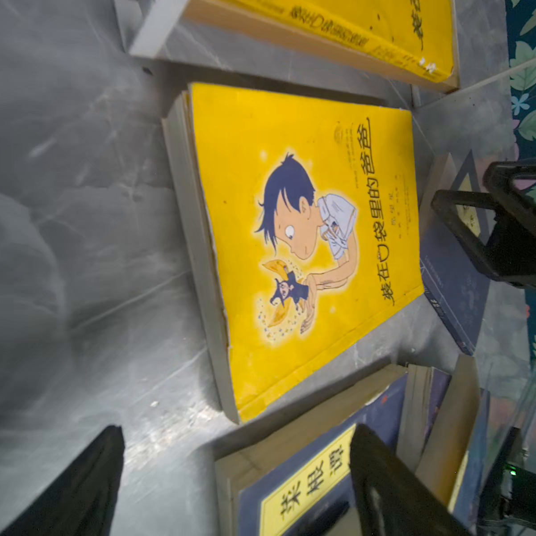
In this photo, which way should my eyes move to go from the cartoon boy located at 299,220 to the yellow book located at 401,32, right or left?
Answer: Right.
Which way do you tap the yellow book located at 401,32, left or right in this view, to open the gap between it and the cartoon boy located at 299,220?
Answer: Right.
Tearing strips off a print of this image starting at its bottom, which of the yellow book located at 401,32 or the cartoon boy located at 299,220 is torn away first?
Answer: The cartoon boy.
